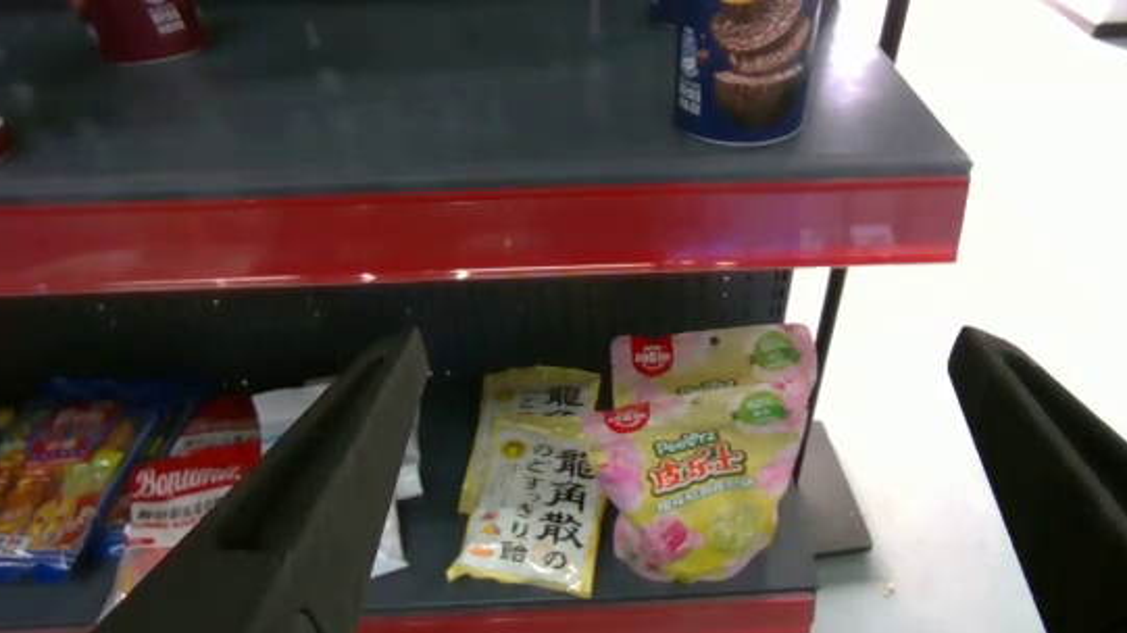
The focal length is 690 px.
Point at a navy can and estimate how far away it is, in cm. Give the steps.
Pixel: (746, 38)
Opposite edges: (678, 70), (809, 73)
Apparent size = sqrt((809 - 678)^2 + (73 - 70)^2) = 131 px
Actual size: about 6.1 cm
Distance from the camera = focal length * actual size / apparent size = 690 * 6.1 / 131 = 32.1 cm
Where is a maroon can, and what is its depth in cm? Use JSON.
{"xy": [163, 38], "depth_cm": 43.7}
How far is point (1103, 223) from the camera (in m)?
2.02
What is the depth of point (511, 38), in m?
0.46
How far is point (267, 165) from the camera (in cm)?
32.2
